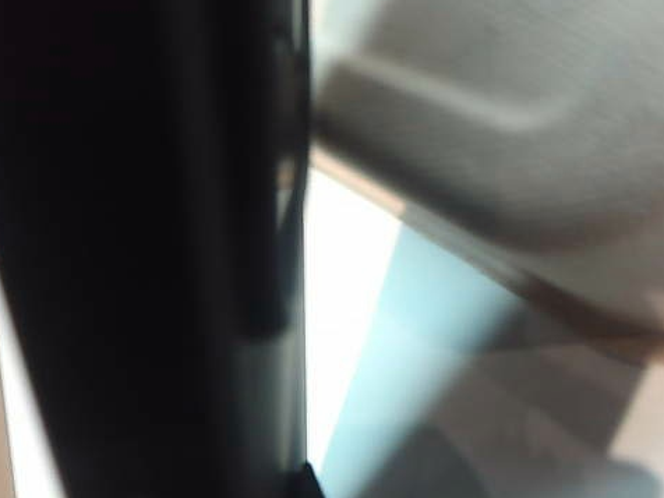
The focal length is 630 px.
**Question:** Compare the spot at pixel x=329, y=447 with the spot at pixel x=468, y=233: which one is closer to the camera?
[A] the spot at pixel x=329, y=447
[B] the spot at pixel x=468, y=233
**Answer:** [B]

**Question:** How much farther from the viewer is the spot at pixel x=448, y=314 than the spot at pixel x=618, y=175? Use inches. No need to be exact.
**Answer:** 1 inch

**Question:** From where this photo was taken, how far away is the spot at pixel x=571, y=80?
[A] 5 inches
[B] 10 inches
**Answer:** [A]

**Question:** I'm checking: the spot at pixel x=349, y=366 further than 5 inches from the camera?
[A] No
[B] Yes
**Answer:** [B]

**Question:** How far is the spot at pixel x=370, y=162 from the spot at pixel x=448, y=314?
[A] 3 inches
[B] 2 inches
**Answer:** [B]

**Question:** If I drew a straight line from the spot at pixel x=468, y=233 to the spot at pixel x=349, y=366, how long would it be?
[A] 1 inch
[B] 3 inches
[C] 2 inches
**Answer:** [C]

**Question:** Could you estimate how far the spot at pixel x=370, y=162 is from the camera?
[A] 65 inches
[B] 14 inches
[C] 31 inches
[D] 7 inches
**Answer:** [D]

